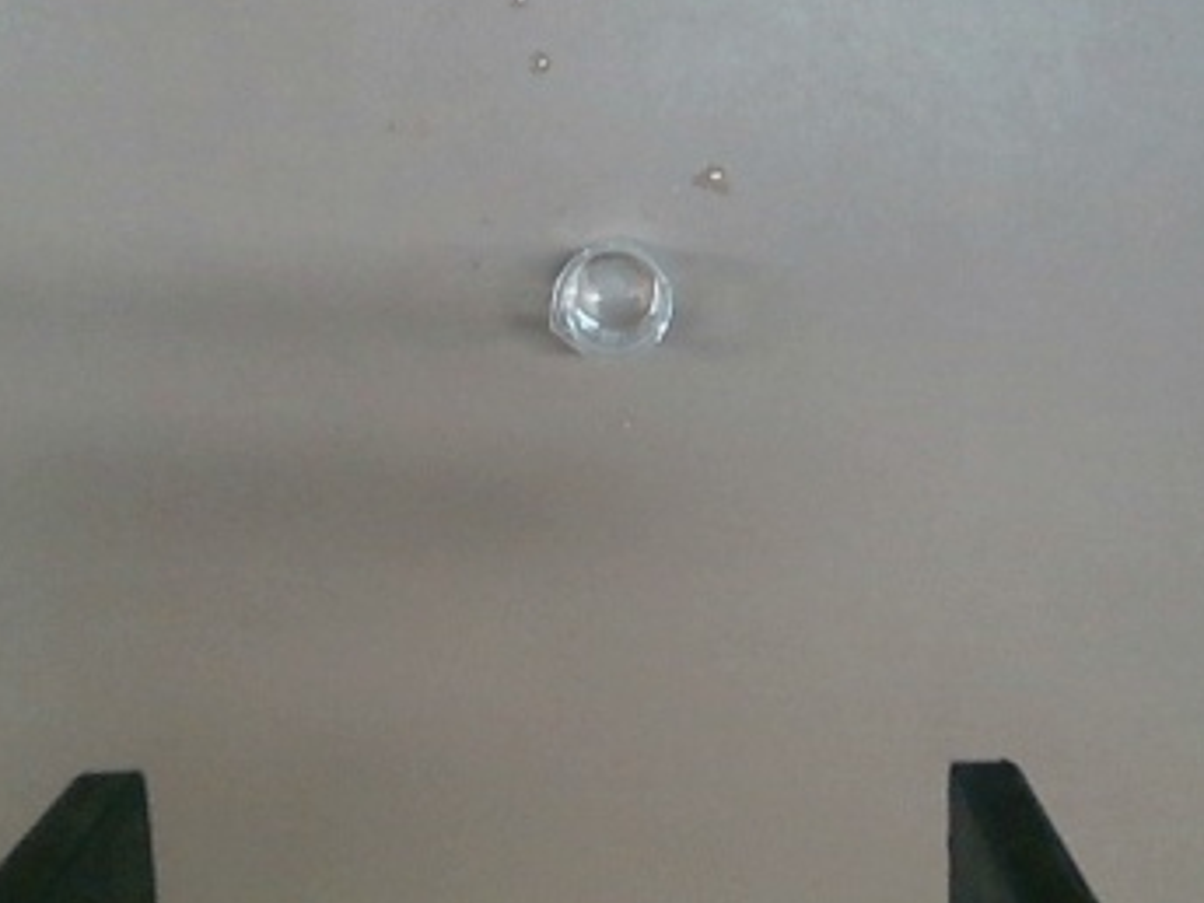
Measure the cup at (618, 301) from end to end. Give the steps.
Physical size: about 5.9 cm
Endpoints: (547, 301), (673, 301)
Apparent size = 673 - 547 = 126 px
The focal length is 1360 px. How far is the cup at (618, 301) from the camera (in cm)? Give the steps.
Depth = focal length * physical size / apparent size = 1360 * 5.9 / 126 = 63.7 cm
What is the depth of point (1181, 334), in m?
0.64
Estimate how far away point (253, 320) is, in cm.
63.9
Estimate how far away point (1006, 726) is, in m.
0.66
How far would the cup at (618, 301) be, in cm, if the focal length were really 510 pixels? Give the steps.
Depth = focal length * physical size / apparent size = 510 * 5.9 / 126 = 23.9 cm
